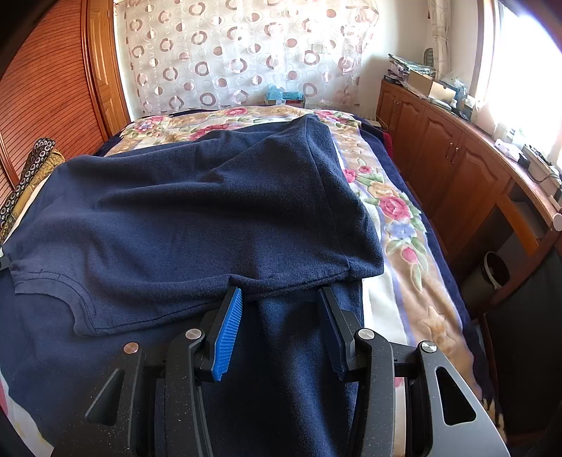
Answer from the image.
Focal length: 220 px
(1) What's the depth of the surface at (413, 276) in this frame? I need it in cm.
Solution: About 49.4 centimetres.
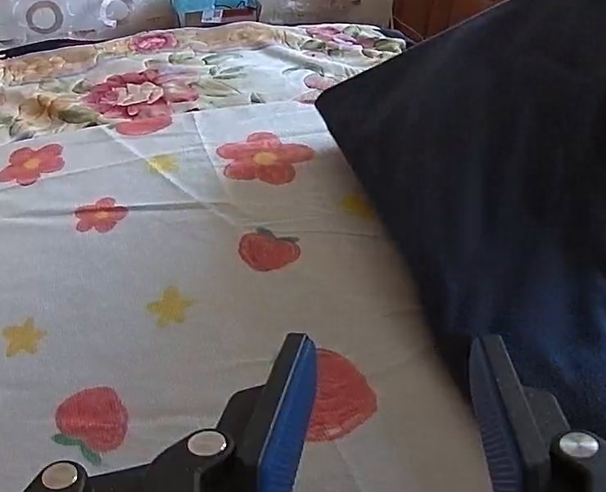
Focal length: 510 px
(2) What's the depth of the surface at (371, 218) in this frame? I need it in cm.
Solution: About 31.0 centimetres.
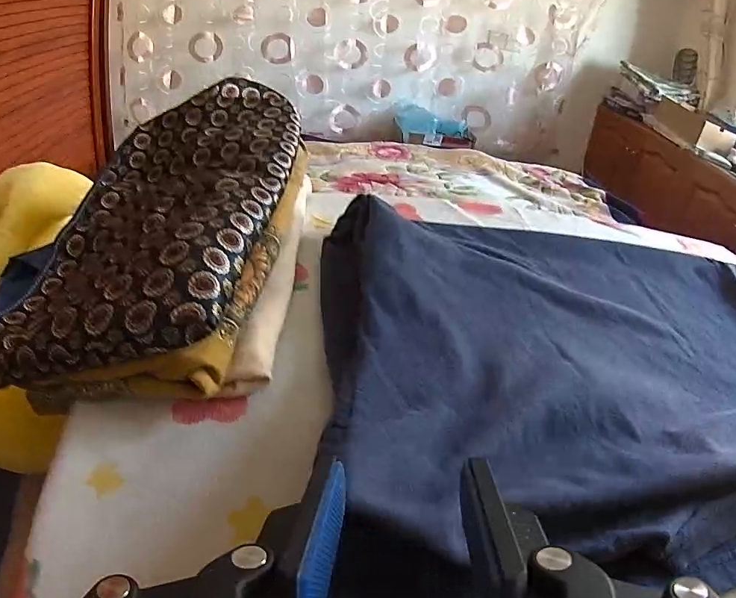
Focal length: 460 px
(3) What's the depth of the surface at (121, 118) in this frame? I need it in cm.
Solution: About 179.2 centimetres.
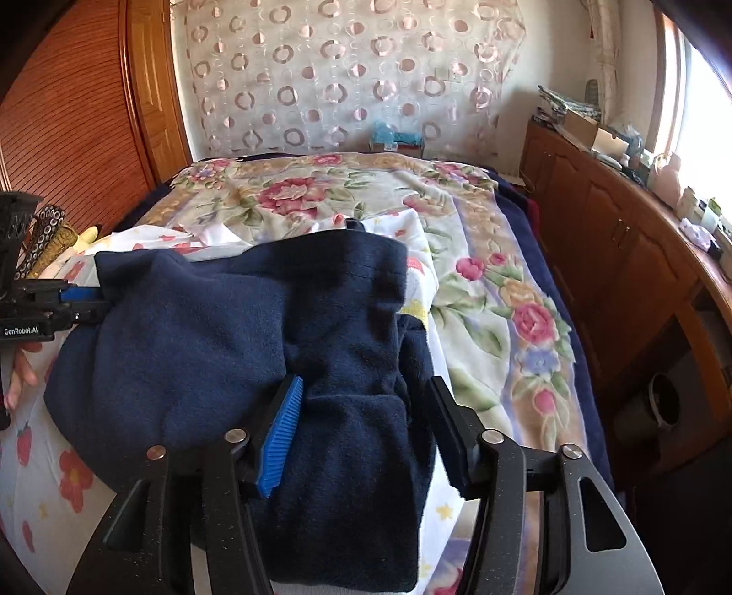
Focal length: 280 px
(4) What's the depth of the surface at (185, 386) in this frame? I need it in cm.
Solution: About 11.0 centimetres.
